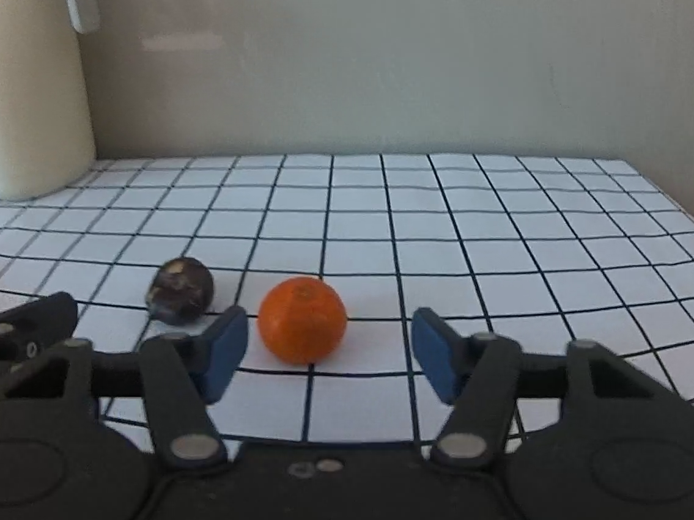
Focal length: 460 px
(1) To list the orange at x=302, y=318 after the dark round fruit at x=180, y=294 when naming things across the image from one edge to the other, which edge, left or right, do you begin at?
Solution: left
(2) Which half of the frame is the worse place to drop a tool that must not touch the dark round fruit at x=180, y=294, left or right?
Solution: left
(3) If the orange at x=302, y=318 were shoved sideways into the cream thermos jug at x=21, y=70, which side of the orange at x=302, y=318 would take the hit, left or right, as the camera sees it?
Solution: left
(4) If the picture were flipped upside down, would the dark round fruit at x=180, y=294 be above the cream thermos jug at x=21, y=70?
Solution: yes
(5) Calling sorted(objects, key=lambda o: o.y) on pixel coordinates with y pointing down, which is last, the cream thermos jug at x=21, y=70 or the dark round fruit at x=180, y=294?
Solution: the dark round fruit
